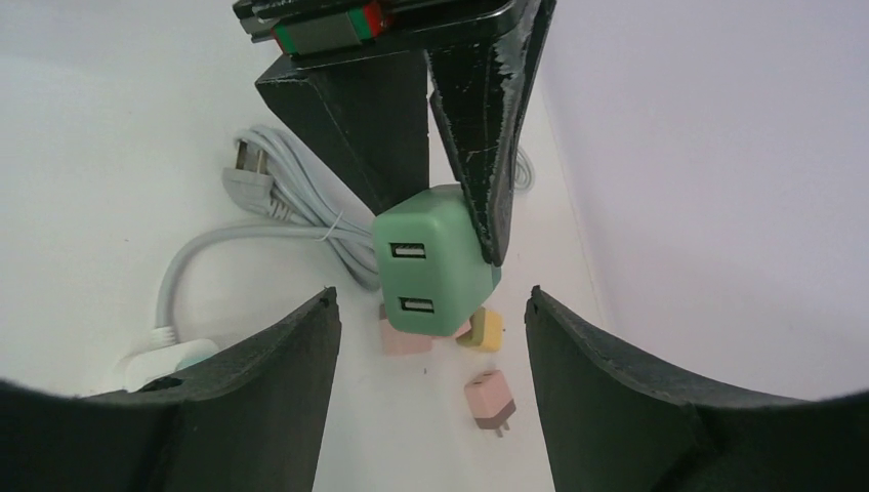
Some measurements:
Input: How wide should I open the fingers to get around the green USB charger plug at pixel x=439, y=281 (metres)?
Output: For the green USB charger plug at pixel x=439, y=281, the width is 0.034 m.
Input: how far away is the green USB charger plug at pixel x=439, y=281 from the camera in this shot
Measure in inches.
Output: From the lens, the green USB charger plug at pixel x=439, y=281 is about 5.2 in away.
